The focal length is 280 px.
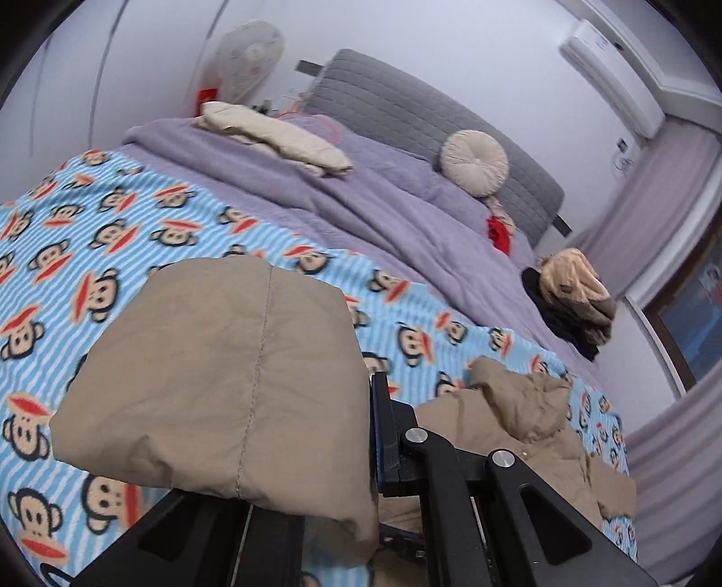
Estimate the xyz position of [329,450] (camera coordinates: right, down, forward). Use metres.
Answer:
(-0.009, 0.035, 0.062)

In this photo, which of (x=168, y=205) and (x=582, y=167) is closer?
(x=168, y=205)

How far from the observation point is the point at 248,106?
1384 mm

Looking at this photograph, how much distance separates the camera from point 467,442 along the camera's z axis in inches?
11.95

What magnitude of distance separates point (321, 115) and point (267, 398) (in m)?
1.50

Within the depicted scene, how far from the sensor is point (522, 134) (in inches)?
49.24

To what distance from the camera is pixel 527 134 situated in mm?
1242

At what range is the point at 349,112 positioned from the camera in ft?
4.03

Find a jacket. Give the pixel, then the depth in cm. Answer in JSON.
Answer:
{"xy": [226, 370], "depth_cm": 6.9}

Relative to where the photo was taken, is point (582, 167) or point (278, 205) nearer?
point (278, 205)

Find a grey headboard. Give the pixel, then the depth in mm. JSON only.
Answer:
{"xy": [428, 113], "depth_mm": 1202}

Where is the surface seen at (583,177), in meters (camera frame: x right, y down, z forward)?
(1.535, -0.914, 1.327)

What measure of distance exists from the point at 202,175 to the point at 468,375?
0.66m

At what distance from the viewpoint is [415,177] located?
3.693 ft

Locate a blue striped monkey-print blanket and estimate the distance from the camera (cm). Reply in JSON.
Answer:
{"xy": [136, 216], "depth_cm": 30.8}

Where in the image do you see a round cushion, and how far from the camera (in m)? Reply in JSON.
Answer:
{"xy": [474, 156], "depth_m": 1.204}

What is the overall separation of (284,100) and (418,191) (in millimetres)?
940

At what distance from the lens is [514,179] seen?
1.31 m

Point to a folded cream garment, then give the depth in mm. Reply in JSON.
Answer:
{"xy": [280, 136], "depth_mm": 590}

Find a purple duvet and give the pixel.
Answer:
[361, 203]

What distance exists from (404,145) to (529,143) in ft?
2.72

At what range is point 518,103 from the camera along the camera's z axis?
1132mm

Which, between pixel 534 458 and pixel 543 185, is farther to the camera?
pixel 543 185
